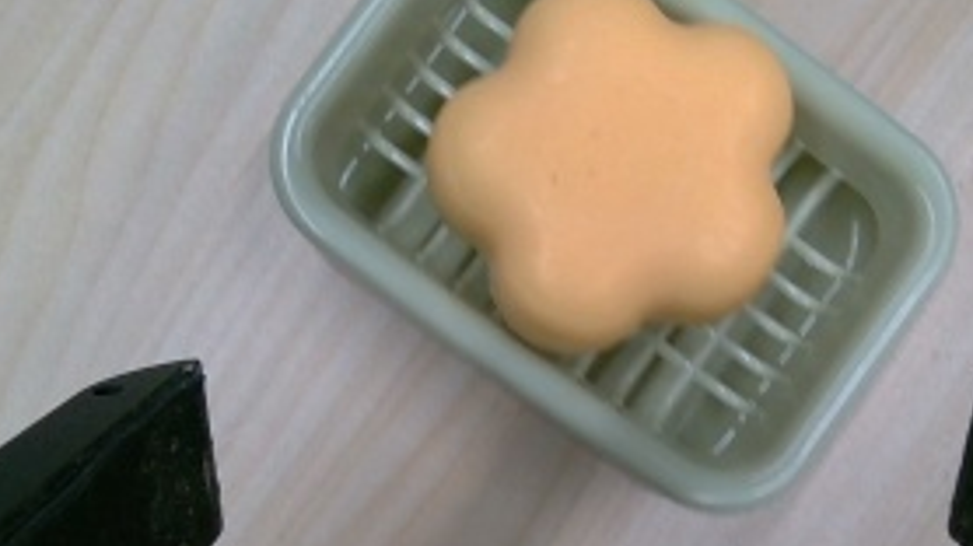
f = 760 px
**Question:** What's the grasp width for the flower-shaped orange soap at (600, 148) in meters?
**Answer:** approx. 0.057 m

**Question:** Which lies at the greater depth: the flower-shaped orange soap at (600, 148) or the pale green slatted soap dish at (708, 404)?
**Answer:** the pale green slatted soap dish

